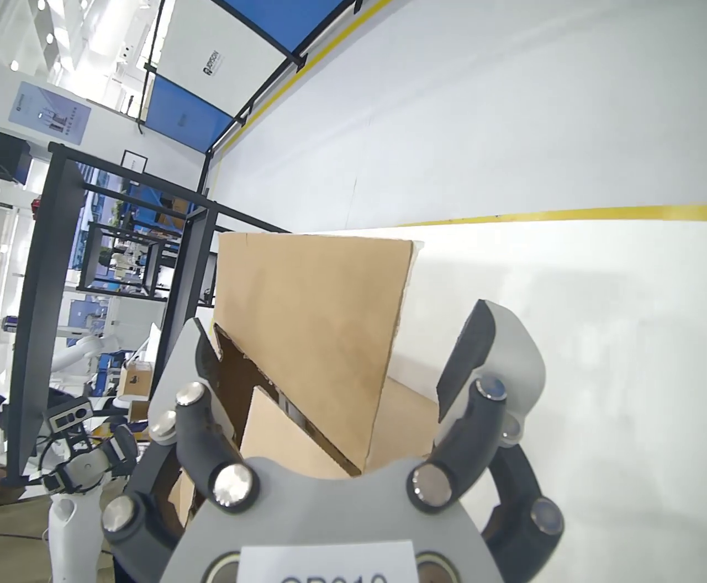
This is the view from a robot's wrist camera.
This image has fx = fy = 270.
> i need the depth for the spot at [436, 265]
[mm] Digits only.
300
> Estimate depth: the spot at [115, 464]. [mm] Digits only.
411
> Along the viewing direction, how far away is the spot at [346, 163]? [mm] Digits only.
1558
> For this image, determine the depth of the spot at [591, 391]. [mm] Digits only.
189
